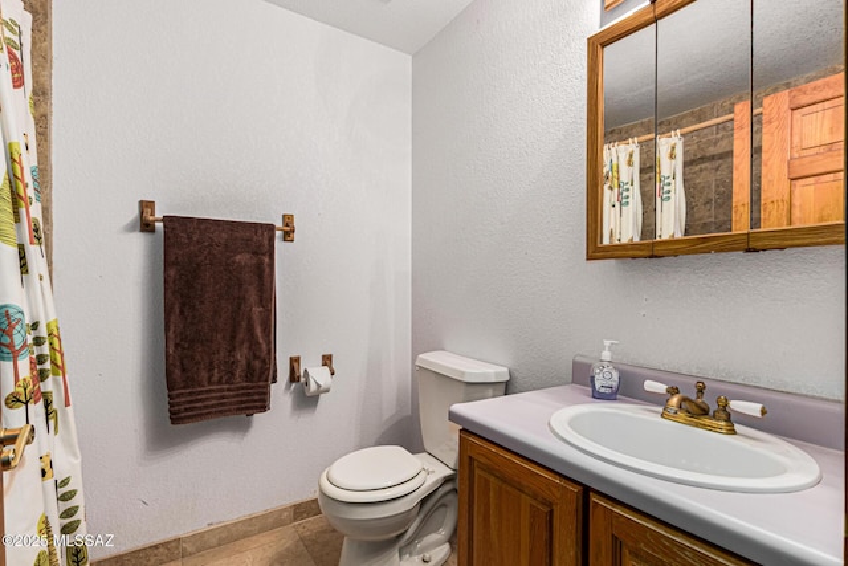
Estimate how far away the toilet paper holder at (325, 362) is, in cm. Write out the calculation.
Edge pixels: (289, 369), (333, 366)
Real span ~ 20.7 cm
Span in the image = sqrt((333 - 289)**2 + (369 - 366)**2) = 44 px
Focal length ~ 400 px
Distance = focal length * real span / span in the image = 400 * 20.7 / 44 = 188.2 cm
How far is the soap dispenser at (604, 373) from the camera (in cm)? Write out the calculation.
Edge pixels: (604, 339), (604, 400)
Real span ~ 17.2 cm
Span in the image = 400 - 339 = 61 px
Distance = focal length * real span / span in the image = 400 * 17.2 / 61 = 112.8 cm
